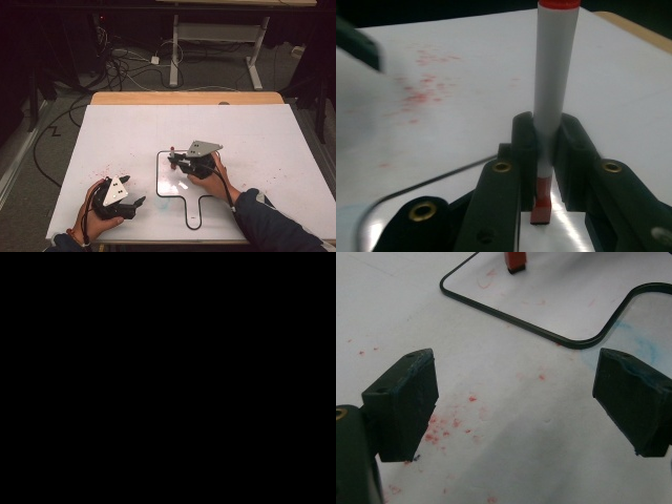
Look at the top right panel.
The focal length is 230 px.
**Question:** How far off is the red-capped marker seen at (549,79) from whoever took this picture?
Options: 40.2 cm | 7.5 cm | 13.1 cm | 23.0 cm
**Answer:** 7.5 cm

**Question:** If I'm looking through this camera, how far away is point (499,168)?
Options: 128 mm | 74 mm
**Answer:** 74 mm

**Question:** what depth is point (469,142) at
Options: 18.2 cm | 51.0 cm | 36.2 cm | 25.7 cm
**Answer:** 18.2 cm

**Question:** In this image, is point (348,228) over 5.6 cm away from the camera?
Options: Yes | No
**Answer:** Yes

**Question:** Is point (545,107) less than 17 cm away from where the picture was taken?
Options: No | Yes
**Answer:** Yes

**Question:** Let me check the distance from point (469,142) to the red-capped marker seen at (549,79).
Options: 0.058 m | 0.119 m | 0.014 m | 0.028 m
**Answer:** 0.119 m

